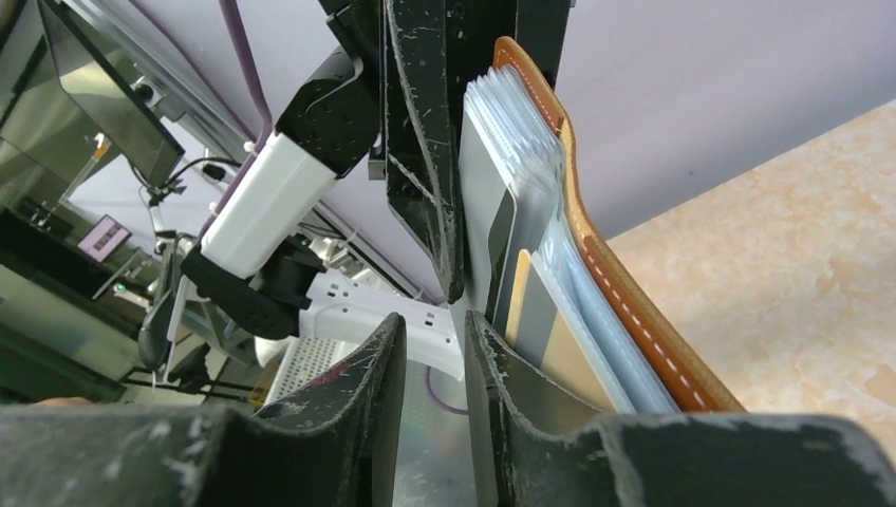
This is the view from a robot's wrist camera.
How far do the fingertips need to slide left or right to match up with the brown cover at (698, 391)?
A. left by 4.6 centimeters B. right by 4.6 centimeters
B
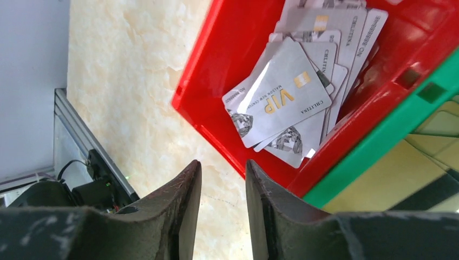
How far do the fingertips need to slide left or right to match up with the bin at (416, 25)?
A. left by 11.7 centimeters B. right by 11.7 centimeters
B
